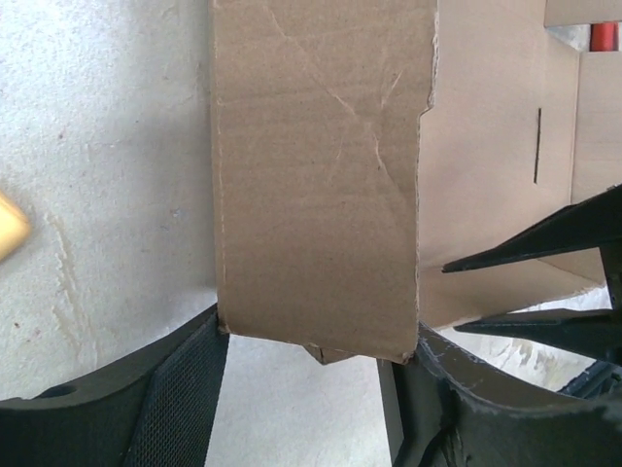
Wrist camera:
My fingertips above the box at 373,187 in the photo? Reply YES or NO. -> NO
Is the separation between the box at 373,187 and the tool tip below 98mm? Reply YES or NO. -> YES
